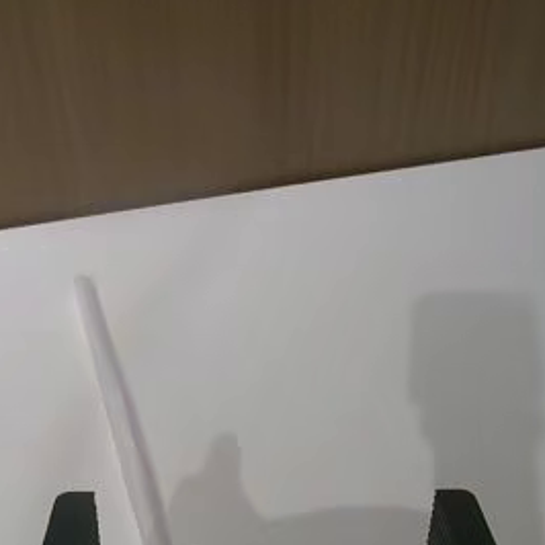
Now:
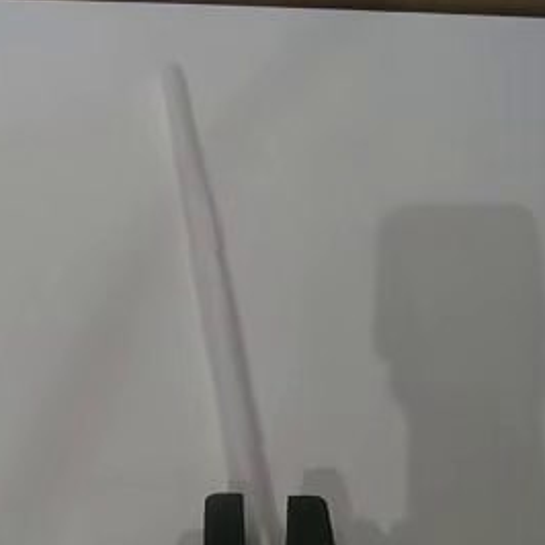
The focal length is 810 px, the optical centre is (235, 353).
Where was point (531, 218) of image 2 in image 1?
[394, 350]
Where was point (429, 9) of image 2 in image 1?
[306, 177]
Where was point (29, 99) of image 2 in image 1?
out of view
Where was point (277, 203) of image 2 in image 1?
[184, 376]
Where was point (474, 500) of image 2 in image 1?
out of view
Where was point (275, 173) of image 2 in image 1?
[181, 349]
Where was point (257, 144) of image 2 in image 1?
[165, 327]
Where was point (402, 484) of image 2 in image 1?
out of view
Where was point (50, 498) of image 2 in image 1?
out of view
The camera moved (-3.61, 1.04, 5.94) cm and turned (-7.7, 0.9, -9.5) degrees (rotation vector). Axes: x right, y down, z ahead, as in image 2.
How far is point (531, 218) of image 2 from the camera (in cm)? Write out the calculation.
In image 1: (394, 350)
Lens distortion: small
With the camera's turn undone = (394, 350) rotated by (7.7, -0.9, 9.5) degrees = (389, 267)
Disparity in x = 389 - 531 = -142 px
Pixels from centre = 389 - 235 = 154 px
Depth = (focal length · move right - pixels from centre · move ahead) / disparity = (810 · (-3.61) - 154 · 5.94) / (-142) = (-2924.1 - 914.76) / (-142) = -3838.86 / (-142) = 27.0 cm
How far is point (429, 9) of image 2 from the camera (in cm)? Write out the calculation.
In image 1: (306, 177)
Lens distortion: small
With the camera's turn undone = (306, 177) rotated by (7.7, -0.9, 9.5) degrees = (334, 74)
Disparity in x = 334 - 429 = -95 px
Pixels from centre = 334 - 235 = 99 px
Depth = (focal length · move right - pixels from centre · move ahead) / disparity = (810 · (-3.61) - 99 · 5.94) / (-95) = (-2924.1 - 588.06) / (-95) = -3512.16 / (-95) = 37.0 cm
